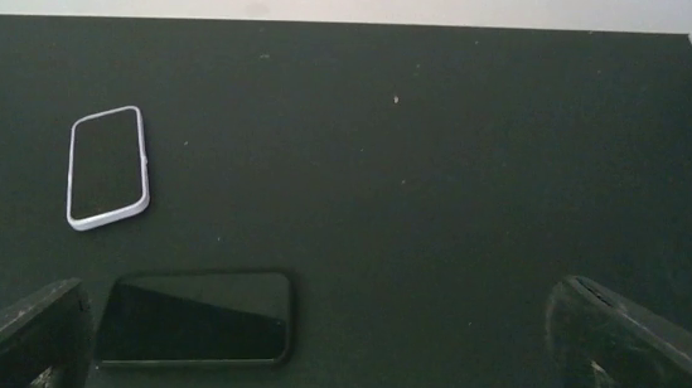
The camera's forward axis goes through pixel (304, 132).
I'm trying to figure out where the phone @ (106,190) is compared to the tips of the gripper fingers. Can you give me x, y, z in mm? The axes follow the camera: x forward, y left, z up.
392, 199, -24
